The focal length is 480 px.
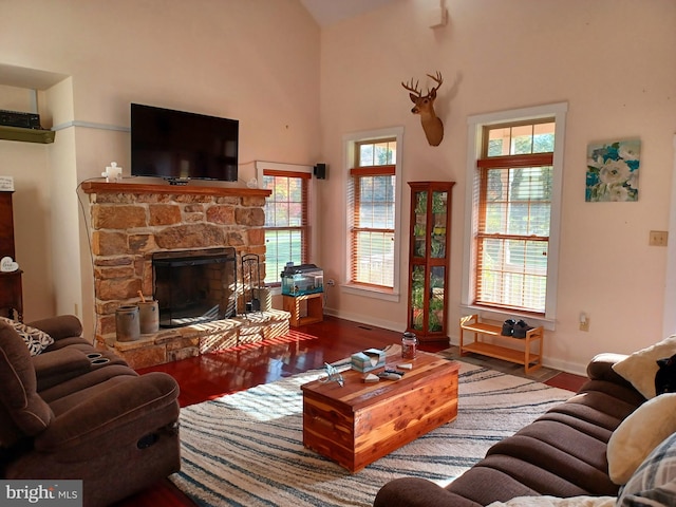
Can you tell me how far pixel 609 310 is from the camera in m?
4.05

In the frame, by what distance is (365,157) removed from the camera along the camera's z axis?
233 inches

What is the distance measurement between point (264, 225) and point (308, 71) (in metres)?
2.12

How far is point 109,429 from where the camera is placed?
2.14 m

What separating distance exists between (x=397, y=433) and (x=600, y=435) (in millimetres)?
1087

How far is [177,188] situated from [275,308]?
1.98 metres

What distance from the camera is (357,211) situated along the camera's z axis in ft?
19.9

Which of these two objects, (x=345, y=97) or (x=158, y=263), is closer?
(x=158, y=263)

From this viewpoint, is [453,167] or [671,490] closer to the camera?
[671,490]

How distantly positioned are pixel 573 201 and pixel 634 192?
47cm

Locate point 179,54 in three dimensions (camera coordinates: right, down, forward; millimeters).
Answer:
(-1606, -2012, 4855)

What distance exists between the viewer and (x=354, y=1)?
5598 mm

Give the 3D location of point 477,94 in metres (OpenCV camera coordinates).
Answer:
(1.38, -1.57, 4.73)

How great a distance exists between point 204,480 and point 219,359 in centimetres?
206

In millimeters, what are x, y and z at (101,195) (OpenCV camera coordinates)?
(-2059, -502, 4191)

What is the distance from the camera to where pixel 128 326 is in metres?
4.18

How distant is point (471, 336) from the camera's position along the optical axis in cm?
494

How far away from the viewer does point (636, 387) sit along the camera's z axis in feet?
8.09

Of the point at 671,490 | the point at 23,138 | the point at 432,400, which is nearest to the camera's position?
the point at 671,490

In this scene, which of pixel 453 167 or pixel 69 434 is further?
pixel 453 167

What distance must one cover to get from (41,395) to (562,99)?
4.40 metres

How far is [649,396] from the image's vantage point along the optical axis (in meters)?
2.38

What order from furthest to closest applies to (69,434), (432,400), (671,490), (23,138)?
(23,138) → (432,400) → (69,434) → (671,490)
